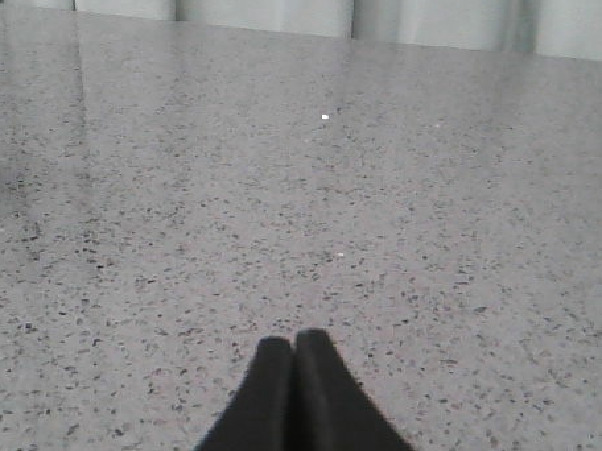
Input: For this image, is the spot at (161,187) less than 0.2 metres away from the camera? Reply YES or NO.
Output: NO
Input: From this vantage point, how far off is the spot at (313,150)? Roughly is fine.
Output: Somewhere near 0.38 metres.
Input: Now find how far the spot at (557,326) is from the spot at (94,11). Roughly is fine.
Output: roughly 0.53 metres
